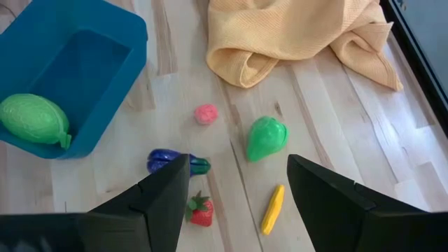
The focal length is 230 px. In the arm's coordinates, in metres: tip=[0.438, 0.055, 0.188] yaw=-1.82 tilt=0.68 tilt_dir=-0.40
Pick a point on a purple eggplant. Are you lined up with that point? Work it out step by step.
Purple eggplant: at (160, 157)
Spot straight below the gripper: (213, 185)
Error right in the picture ~ -0.064 m
Error up in the picture ~ 0.028 m
Picture right, in the arm's axes = (cos(yaw), sin(yaw)) = (cos(-1.82), sin(-1.82)) = (-0.247, -0.969)
Picture up, in the arm's axes = (-sin(yaw), cos(yaw)) = (0.969, -0.247)
Move = error right * picture right + error up * picture up = -0.064 * (-0.247, -0.969) + 0.028 * (0.969, -0.247) = (0.043, 0.055) m
Target = tip + move = (0.438, 0.055) + (0.043, 0.055) = (0.481, 0.110) m
Length of the move = sqrt(0.043**2 + 0.055**2) = 0.070 m
Lined up (within 0.02 m)? 0.070 >= 0.02, so no
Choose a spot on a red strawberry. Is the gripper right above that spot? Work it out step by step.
Red strawberry: at (199, 209)
Spot straight below the gripper: (213, 185)
Error right in the picture ~ -0.016 m
Error up in the picture ~ -0.029 m
Picture right, in the arm's axes = (cos(yaw), sin(yaw)) = (cos(-1.82), sin(-1.82)) = (-0.247, -0.969)
Picture up, in the arm's axes = (-sin(yaw), cos(yaw)) = (0.969, -0.247)
Move = error right * picture right + error up * picture up = -0.016 * (-0.247, -0.969) + (-0.029) * (0.969, -0.247) = (-0.024, 0.023) m
Target = tip + move = (0.438, 0.055) + (-0.024, 0.023) = (0.414, 0.078) m
Length of the move = sqrt((-0.024)**2 + 0.023**2) = 0.033 m
Lined up (within 0.02 m)? 0.033 >= 0.02, so no
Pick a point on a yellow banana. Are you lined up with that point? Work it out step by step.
Yellow banana: at (272, 208)
Spot straight below the gripper: (213, 185)
Error right in the picture ~ 0.076 m
Error up in the picture ~ -0.029 m
Picture right, in the arm's axes = (cos(yaw), sin(yaw)) = (cos(-1.82), sin(-1.82)) = (-0.247, -0.969)
Picture up, in the arm's axes = (-sin(yaw), cos(yaw)) = (0.969, -0.247)
Move = error right * picture right + error up * picture up = 0.076 * (-0.247, -0.969) + (-0.029) * (0.969, -0.247) = (-0.047, -0.066) m
Target = tip + move = (0.438, 0.055) + (-0.047, -0.066) = (0.391, -0.011) m
Length of the move = sqrt((-0.047)**2 + (-0.066)**2) = 0.081 m
Lined up (within 0.02 m)? 0.081 >= 0.02, so no
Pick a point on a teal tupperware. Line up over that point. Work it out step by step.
Teal tupperware: at (66, 70)
Spot straight below the gripper: (213, 185)
Error right in the picture ~ -0.199 m
Error up in the picture ~ 0.143 m
Picture right, in the arm's axes = (cos(yaw), sin(yaw)) = (cos(-1.82), sin(-1.82)) = (-0.247, -0.969)
Picture up, in the arm's axes = (-sin(yaw), cos(yaw)) = (0.969, -0.247)
Move = error right * picture right + error up * picture up = -0.199 * (-0.247, -0.969) + 0.143 * (0.969, -0.247) = (0.188, 0.158) m
Target = tip + move = (0.438, 0.055) + (0.188, 0.158) = (0.626, 0.213) m
Length of the move = sqrt(0.188**2 + 0.158**2) = 0.246 m
Lined up before the move (within 0.02 m)? 0.246 >= 0.02, so no
